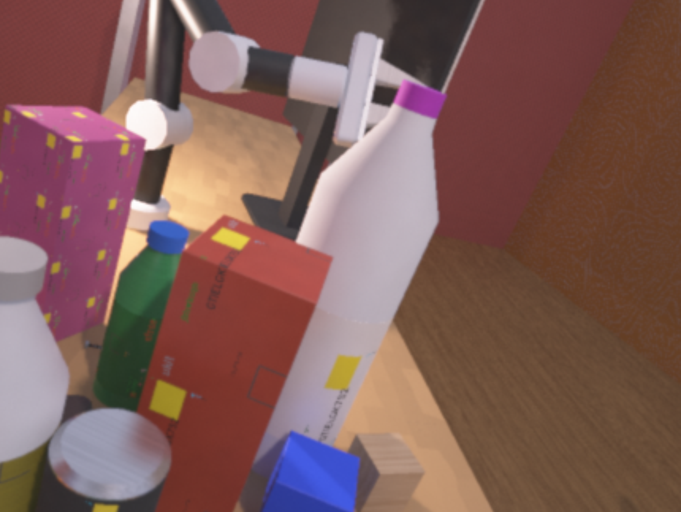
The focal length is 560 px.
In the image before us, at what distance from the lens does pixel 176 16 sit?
2.207ft

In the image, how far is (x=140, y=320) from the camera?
16.21 inches

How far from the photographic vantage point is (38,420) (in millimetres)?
231

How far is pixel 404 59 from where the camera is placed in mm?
743

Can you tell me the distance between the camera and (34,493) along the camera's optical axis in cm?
25.4

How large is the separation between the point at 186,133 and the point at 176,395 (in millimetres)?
509

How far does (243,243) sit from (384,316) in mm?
132

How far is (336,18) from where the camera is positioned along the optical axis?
3.184ft

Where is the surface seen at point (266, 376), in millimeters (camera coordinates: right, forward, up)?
(-40, 298, -64)

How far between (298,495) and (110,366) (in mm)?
180

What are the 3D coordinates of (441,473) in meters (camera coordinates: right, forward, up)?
(0.092, 0.531, -0.201)

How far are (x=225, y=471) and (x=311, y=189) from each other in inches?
25.40

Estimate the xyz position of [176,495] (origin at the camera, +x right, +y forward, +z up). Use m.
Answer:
(-0.100, 0.334, -0.145)

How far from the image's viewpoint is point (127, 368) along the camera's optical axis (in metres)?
0.427

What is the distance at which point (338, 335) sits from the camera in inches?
15.48

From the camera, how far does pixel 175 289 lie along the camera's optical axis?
28.7 cm
